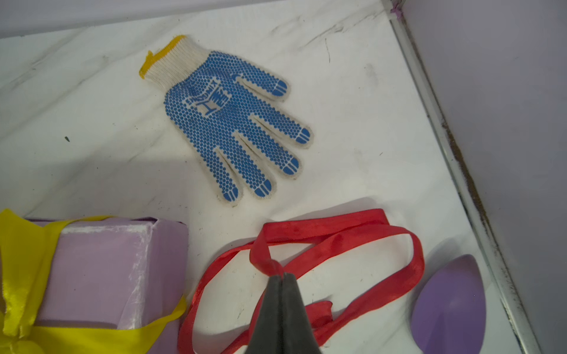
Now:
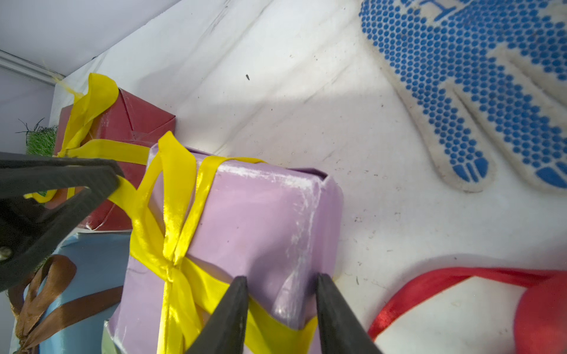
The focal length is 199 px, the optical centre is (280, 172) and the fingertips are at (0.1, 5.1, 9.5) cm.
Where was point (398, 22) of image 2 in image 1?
[187, 112]
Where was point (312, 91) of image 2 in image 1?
[135, 152]
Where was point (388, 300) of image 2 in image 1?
[201, 285]
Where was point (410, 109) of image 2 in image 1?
[200, 163]
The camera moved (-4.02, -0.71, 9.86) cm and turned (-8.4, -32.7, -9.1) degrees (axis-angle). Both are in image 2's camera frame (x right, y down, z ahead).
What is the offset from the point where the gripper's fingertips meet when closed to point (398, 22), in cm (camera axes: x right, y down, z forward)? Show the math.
Same point in image 1: (187, 112)
Lens distortion: small
With the camera's turn undone = (187, 112) rotated by (8.4, 32.7, 9.1) degrees = (317, 79)
Shift in x = 317 - 398 = -81 px
Pixels from centre = 317 - 280 = 37 px
Depth = (focal length * move right - pixels from centre * move ahead) / shift = (199 * (-4.02) - 37 * 9.86) / (-81) = (-799.98 - 364.82) / (-81) = -1164.8 / (-81) = 14.4 cm
Right of the camera ≈ 8.7 cm
Down from the camera ≈ -10.2 cm
Offset = (right, down, depth) - fingertips = (8.7, -10.2, 14.4) - (0.1, 5.1, 9.5) = (8.6, -15.3, 4.9) cm
Between the fingers? no
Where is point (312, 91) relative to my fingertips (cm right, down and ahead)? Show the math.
Same point in image 1: (135, 152)
Lens distortion: small
With the camera's turn undone = (135, 152) rotated by (8.4, 32.7, 9.1) degrees = (272, 117)
Shift in x = 272 - 312 = -40 px
Pixels from centre = 272 - 280 = -8 px
Depth = (focal length * move right - pixels from centre * move ahead) / shift = (199 * (-4.02) - (-8) * 9.86) / (-40) = (-799.98 - (-78.88)) / (-40) = -721.1 / (-40) = 18.0 cm
Right of the camera ≈ 2.9 cm
Down from the camera ≈ -6.9 cm
Offset = (right, down, depth) - fingertips = (2.9, -6.9, 18.0) - (0.1, 5.1, 9.5) = (2.8, -12.0, 8.5) cm
Between the fingers? no
